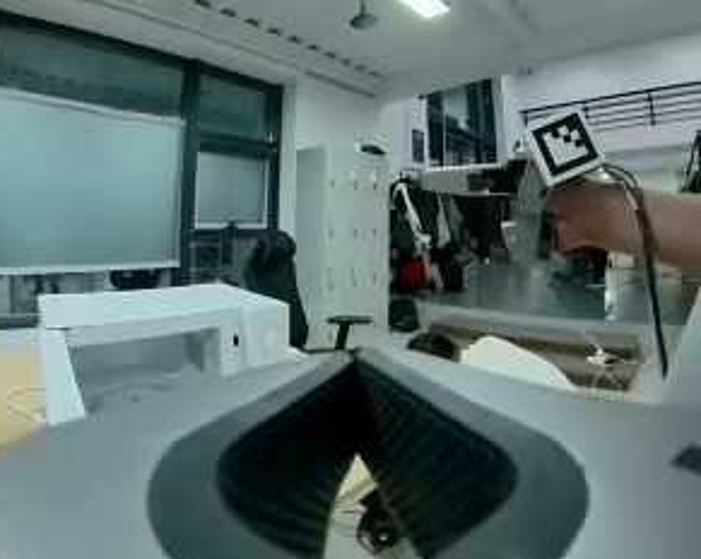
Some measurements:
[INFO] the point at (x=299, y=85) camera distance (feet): 10.8
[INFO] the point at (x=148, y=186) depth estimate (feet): 9.0
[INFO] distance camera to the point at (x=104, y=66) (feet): 7.5
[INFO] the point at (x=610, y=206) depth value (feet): 1.0
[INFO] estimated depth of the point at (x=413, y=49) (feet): 10.5
